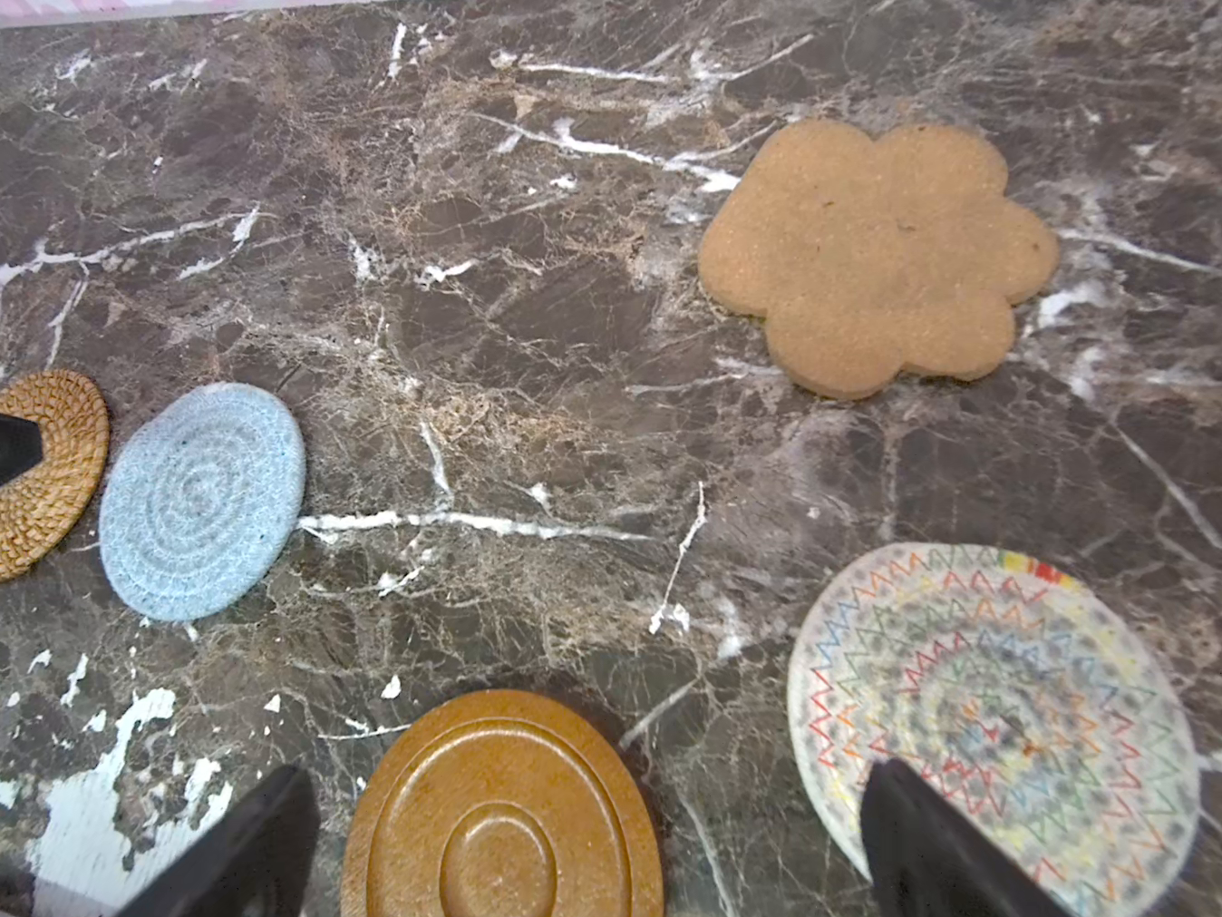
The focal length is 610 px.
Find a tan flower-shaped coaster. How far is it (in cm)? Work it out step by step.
Position in the image: (870, 241)
Opposite edges: (749, 167), (1011, 342)
Apparent span = √((1011 - 749)² + (342 - 167)²) = 315 px
True span ≈ 12.1 cm
Distance = focal length × true span / apparent span = 610 × 12.1 / 315 = 23.4 cm
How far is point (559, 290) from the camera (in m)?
0.275
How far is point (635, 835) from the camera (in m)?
0.192
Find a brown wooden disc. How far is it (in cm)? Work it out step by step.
Position in the image: (501, 865)
Opposite edges: (348, 841), (655, 841)
Apparent span = 655 - 348 = 307 px
True span ≈ 10.7 cm
Distance = focal length × true span / apparent span = 610 × 10.7 / 307 = 21.3 cm
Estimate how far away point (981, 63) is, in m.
0.261
